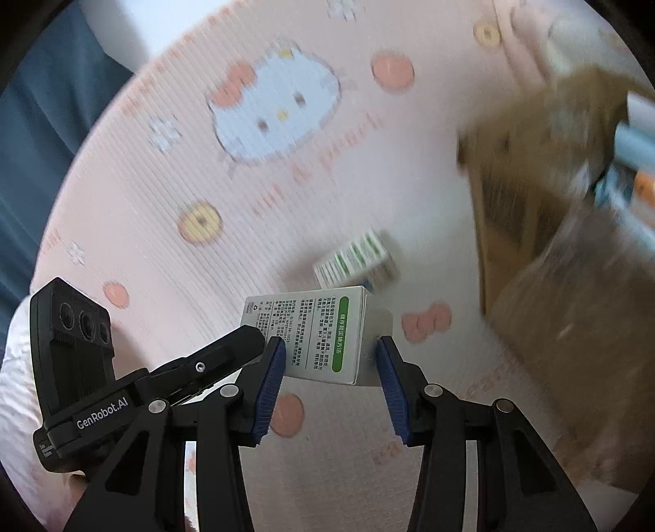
**Question:** Looking at this photo, what's the depth of the surface at (396, 66) (cm)?
**Answer:** 25.8 centimeters

**Question:** Distance between the surface at (358, 346) and the surface at (231, 140) please
In cm, please.
**Answer:** 30.8 centimeters

**Question:** If you stretched a string from the surface at (293, 251) straight to the surface at (396, 66), how long would it be (cm)?
**Answer:** 31.9 centimeters

